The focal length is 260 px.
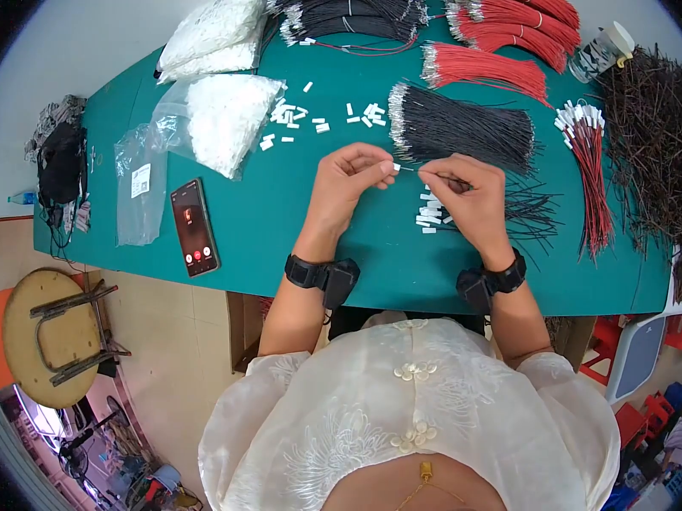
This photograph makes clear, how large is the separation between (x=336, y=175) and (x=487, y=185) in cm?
16.2

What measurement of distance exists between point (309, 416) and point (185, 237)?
360mm

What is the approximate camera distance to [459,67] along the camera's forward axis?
30.0 cm

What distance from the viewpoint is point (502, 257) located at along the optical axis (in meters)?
0.256

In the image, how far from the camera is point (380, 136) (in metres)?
0.347

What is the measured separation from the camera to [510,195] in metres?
0.324

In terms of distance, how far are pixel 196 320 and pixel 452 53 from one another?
153.6 centimetres

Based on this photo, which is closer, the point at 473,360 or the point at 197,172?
the point at 473,360

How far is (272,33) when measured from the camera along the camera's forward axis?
0.356m

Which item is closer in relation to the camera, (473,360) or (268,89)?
(473,360)

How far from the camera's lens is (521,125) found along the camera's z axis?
0.949ft

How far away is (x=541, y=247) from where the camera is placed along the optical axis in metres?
0.322

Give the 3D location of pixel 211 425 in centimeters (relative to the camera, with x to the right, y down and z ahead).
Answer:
(-13.3, 17.0, 20.0)

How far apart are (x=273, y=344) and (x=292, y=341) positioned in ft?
0.098

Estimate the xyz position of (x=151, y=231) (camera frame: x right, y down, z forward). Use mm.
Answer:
(-365, -48, 408)

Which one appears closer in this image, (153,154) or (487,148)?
(487,148)

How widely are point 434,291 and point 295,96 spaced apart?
375 mm

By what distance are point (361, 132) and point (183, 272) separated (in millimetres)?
380

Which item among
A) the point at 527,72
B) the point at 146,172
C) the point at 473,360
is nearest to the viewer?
the point at 473,360

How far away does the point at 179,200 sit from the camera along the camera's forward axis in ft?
1.320

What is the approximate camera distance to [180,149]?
36.7 cm

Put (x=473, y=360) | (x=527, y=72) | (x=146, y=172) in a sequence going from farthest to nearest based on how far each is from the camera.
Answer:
1. (x=146, y=172)
2. (x=527, y=72)
3. (x=473, y=360)

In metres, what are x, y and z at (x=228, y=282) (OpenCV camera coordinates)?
(-0.188, 0.044, 0.408)
